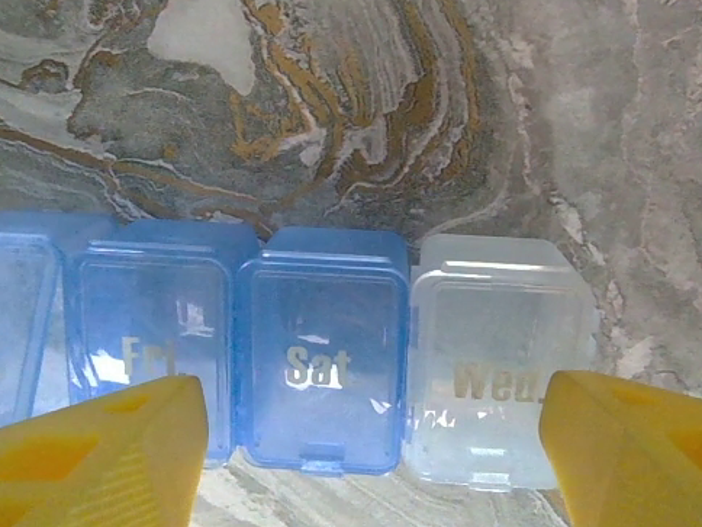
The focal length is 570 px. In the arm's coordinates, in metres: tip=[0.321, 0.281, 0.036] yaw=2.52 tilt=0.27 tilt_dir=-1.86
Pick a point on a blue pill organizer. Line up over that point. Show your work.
Blue pill organizer: pixel (248, 350)
Spot straight below the gripper: (379, 398)
Offset right in the picture ≈ -0.022 m
Offset up in the picture ≈ 0.008 m
Picture right, in the arm's axes = (cos(yaw), sin(yaw)) = (cos(2.52), sin(2.52)) = (-0.813, 0.582)
Picture up, in the arm's axes = (-sin(yaw), cos(yaw)) = (-0.582, -0.813)
Move = offset right · picture right + offset up · picture up = -0.022 · (-0.813, 0.582) + 0.008 · (-0.582, -0.813) = (0.013, -0.019) m
Target = tip + move = (0.321, 0.281) + (0.013, -0.019) = (0.334, 0.262) m
Distance to move = √(0.013² + (-0.019)²) = 0.023 m
Lined up already (within 0.02 m)? 0.023 ≥ 0.02, so no
